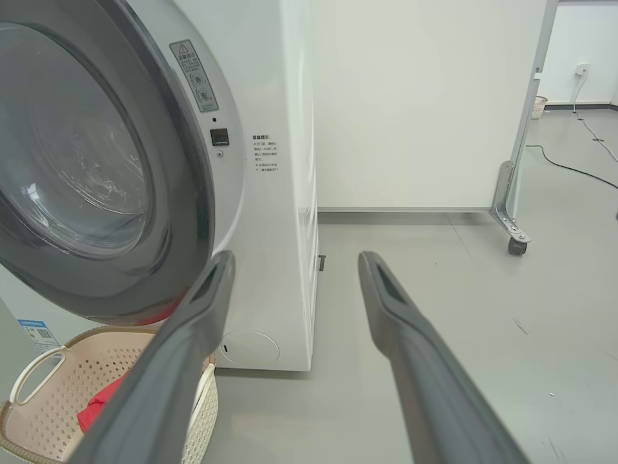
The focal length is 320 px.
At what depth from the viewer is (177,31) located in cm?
31.0

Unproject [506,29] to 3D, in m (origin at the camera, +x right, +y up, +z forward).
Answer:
(0.448, 0.459, 0.734)

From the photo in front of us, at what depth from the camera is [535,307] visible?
71.9cm

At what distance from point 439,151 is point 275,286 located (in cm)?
67.3

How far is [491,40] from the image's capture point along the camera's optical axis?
29.45 inches

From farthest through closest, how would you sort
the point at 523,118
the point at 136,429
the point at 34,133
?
the point at 523,118
the point at 34,133
the point at 136,429

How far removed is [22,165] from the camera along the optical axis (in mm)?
408

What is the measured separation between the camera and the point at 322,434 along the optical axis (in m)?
0.483

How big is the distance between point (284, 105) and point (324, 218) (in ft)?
2.550

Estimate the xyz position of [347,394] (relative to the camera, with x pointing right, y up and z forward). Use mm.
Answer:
(64, -274, 543)

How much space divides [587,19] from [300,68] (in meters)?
2.857

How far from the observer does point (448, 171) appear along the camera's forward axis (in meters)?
0.931

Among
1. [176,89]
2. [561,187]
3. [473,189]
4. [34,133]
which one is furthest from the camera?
[561,187]

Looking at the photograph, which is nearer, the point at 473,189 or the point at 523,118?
the point at 523,118

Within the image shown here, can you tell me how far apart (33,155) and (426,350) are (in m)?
0.563

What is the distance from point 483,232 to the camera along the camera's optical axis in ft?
3.269

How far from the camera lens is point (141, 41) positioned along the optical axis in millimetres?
228

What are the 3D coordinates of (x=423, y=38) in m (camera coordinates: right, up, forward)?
(0.267, 0.452, 0.754)

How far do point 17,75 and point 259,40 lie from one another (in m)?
0.314

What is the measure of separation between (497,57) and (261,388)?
0.890 meters

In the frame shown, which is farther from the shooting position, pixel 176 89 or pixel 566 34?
pixel 566 34

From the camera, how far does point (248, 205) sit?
39.0cm

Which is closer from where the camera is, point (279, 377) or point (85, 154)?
point (85, 154)
